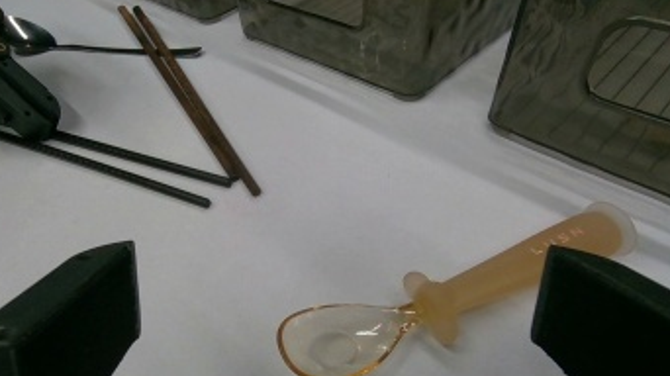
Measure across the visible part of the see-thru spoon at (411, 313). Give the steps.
Actual span ~ 13.6 cm
Edge pixels: (285, 360), (633, 233)
Apparent span = sqrt((633 - 285)**2 + (360 - 233)**2) = 370 px
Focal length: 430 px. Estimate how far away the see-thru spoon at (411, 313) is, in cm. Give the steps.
Distance from the camera = focal length * actual span / apparent span = 430 * 13.6 / 370 = 15.8 cm
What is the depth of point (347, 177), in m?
0.198
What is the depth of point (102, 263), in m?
0.076
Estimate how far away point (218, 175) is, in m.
0.208
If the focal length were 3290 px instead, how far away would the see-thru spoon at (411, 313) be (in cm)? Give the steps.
Distance from the camera = focal length * actual span / apparent span = 3290 * 13.6 / 370 = 120.9 cm
